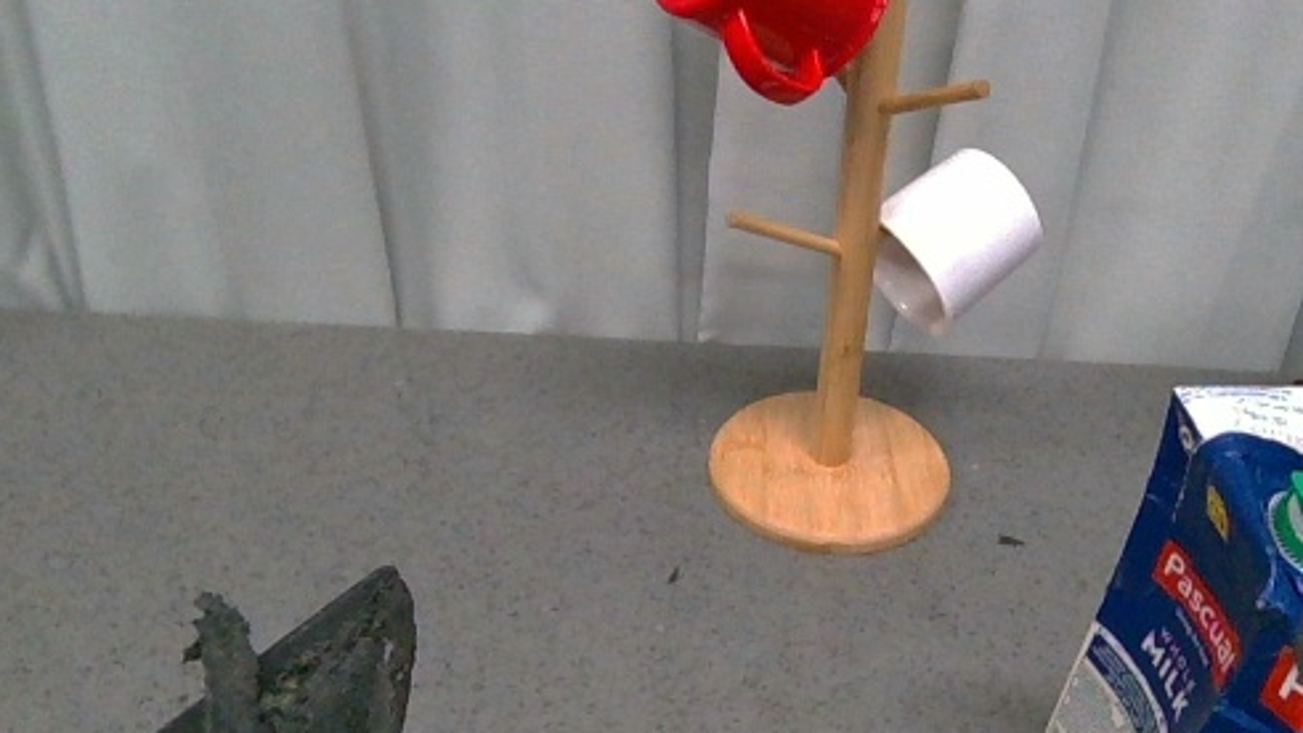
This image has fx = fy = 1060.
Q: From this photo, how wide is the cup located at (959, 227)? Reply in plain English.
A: Width-wise, the cup located at (959, 227) comes in at 8.4 centimeters.
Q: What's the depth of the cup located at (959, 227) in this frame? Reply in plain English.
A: The distance between the lens and the cup located at (959, 227) is 49.5 centimeters.
